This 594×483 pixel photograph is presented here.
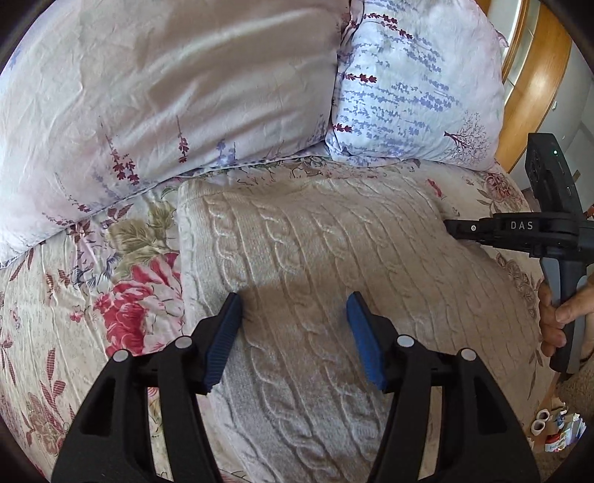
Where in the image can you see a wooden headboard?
(534,74)

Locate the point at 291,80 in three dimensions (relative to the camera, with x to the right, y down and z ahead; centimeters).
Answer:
(-0.4, -15.1, 17.4)

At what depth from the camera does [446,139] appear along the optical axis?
24.7 centimetres

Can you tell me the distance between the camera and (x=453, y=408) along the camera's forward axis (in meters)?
0.04

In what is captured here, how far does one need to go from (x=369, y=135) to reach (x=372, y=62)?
0.09m

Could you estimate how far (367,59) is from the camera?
183 millimetres

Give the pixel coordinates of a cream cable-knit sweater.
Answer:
[315, 238]

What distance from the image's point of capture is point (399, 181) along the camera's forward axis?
0.20 metres

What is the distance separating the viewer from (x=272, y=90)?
0.17 metres

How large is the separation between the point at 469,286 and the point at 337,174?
17.9 centimetres

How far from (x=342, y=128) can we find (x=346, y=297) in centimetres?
20.2

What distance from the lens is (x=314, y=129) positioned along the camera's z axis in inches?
9.12

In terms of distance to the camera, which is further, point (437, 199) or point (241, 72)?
point (437, 199)

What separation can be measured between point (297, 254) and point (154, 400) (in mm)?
140

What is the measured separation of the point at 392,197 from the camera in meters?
0.18

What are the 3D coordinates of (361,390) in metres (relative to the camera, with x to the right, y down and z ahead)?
(0.033, 0.074, 0.095)

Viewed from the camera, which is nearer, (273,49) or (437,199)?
(273,49)

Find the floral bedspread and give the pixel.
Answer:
(75,297)

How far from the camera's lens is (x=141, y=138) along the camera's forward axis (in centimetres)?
13.6
